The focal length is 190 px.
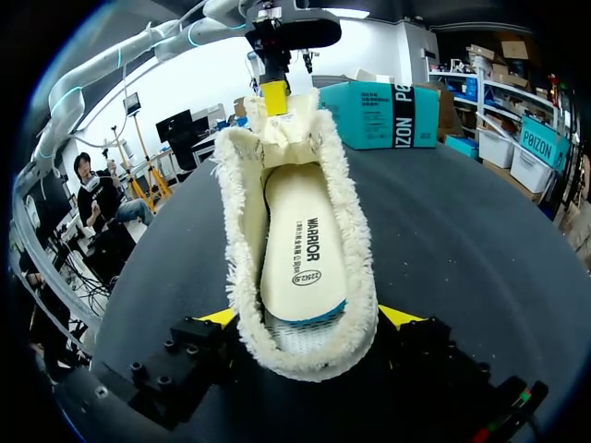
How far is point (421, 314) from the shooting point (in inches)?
4.13

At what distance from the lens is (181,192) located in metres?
0.315

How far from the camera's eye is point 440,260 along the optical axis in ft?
0.440

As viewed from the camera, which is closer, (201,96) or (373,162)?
(373,162)

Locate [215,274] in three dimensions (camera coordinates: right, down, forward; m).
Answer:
(-0.080, 0.035, 0.153)

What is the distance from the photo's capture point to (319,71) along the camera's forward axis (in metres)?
2.017

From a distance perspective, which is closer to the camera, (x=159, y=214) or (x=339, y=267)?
(x=339, y=267)

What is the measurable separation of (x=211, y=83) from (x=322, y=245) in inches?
140.39

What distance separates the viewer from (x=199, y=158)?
1204 mm

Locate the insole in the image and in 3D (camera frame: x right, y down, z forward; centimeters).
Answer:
[295,240], at (-0.7, 0.3, 11.1)

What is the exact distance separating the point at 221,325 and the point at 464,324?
14.9cm

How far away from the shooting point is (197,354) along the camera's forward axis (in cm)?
5.6

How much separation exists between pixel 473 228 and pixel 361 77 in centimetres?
287.4

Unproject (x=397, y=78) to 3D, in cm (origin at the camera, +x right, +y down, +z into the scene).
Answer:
(124.8, -216.2, 182.8)

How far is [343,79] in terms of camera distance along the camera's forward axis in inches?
76.29

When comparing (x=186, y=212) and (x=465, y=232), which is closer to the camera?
(x=465, y=232)

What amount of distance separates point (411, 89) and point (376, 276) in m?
0.395

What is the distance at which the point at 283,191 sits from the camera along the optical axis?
0.141m
